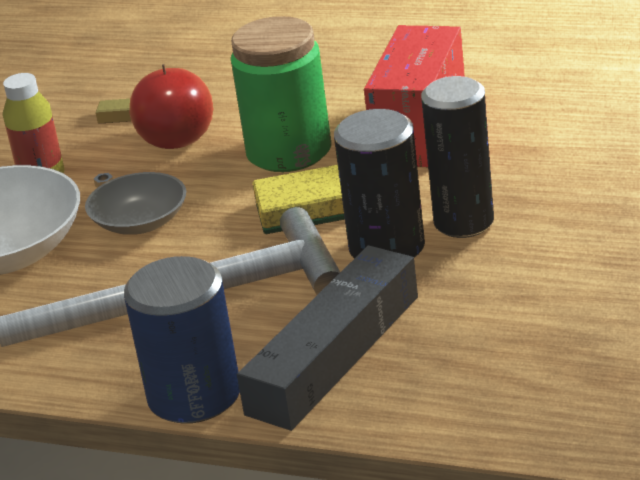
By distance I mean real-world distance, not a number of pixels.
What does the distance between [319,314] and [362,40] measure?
555mm

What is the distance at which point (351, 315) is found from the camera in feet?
4.420

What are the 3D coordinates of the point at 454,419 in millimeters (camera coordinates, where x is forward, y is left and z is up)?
(1292, -100, -134)

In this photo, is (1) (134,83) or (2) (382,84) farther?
(1) (134,83)

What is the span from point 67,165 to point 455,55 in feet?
1.280

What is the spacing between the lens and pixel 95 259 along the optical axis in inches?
60.49

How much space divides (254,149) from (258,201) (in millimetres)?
94

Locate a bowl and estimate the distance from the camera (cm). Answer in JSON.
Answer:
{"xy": [136, 202], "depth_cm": 160.1}

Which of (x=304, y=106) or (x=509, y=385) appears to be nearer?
(x=509, y=385)

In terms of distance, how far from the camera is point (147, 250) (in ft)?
5.048

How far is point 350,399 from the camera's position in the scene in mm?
1327

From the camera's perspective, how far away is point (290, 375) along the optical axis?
4.239 ft

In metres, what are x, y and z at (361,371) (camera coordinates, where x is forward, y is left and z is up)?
(1.354, -0.032, -0.103)

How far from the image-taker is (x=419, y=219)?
1.464 meters

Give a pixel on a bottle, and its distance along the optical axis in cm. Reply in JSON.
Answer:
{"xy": [30, 124], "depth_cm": 162.3}

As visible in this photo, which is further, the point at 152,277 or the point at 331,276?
the point at 331,276

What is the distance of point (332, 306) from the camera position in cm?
136.0

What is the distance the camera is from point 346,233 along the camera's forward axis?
4.871ft
